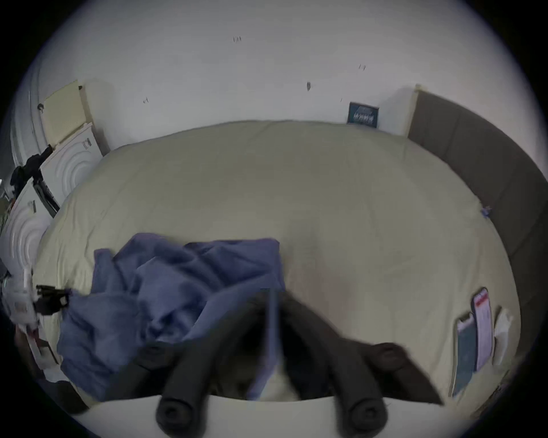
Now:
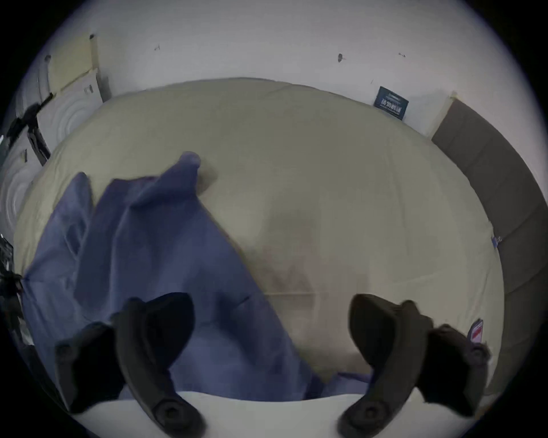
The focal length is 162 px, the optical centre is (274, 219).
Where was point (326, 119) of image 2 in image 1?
[307, 156]
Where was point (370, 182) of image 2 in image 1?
[355, 206]
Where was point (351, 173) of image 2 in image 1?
[337, 204]
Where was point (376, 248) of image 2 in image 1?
[370, 264]
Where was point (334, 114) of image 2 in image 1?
[313, 148]
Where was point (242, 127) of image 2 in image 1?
[237, 188]
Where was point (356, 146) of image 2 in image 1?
[338, 175]
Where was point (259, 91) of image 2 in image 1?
[243, 143]
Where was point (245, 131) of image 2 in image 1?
[241, 191]
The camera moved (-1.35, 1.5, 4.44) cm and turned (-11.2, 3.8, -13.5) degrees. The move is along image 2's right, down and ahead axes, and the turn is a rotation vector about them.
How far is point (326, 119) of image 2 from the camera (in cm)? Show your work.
Same point in image 1: (307, 156)
Lens distortion: too large to triangulate
Depth by eye ≈ 29.5 cm
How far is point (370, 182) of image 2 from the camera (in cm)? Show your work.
Same point in image 1: (355, 206)
Lens distortion: too large to triangulate
Depth by eye ≈ 20.7 cm
